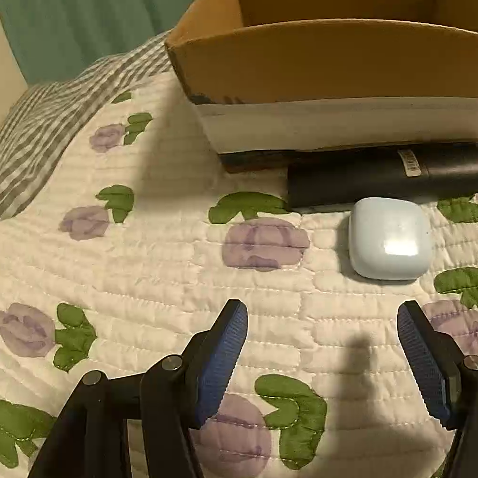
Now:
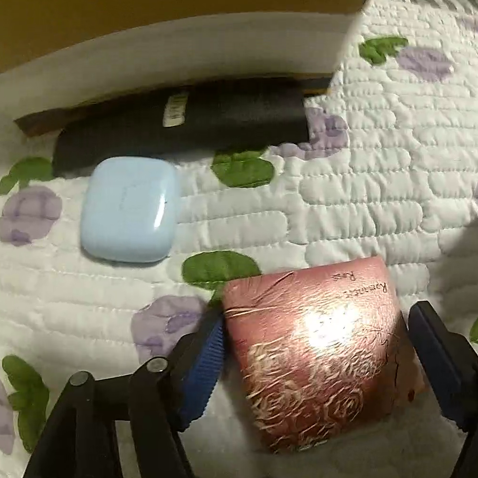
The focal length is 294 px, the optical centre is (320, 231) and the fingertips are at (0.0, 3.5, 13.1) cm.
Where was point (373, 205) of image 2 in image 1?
out of view
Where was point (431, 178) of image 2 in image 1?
out of view
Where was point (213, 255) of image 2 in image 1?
[457, 271]
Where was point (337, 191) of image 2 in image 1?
out of view
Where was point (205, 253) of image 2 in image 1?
[450, 270]
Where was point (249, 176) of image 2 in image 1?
[469, 215]
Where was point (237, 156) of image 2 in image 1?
[454, 201]
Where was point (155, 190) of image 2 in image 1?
[412, 224]
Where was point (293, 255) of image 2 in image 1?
out of view
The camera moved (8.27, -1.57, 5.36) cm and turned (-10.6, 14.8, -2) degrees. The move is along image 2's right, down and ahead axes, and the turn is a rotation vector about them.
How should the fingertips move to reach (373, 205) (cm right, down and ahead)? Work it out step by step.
Match in image 1: out of view, so can't triangulate
Estimated depth ~ 13.0 cm
Right of the camera = (x - centre x) * depth / focal length = (373 - 320) * 13.0 / 294 = 2.3 cm
Down from the camera = (y - centre y) * depth / focal length = (205 - 231) * 13.0 / 294 = -1.1 cm
From the fingertips = (right, down, depth) - fingertips = (2.3, -1.1, 13.0) - (0.0, 3.5, 13.1) = (2.3, -4.6, -0.1) cm
Between the fingers? no
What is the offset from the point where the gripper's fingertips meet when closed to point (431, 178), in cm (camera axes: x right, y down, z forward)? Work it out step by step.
Match in image 1: out of view, so can't triangulate
Estimated depth ~ 13.7 cm
Right of the camera ~ 5.5 cm
Down from the camera ~ -2.6 cm
From the fingertips = (right, down, depth) - fingertips = (5.5, -2.6, 13.7) - (0.0, 3.5, 13.1) = (5.5, -6.1, 0.6) cm
Between the fingers? no
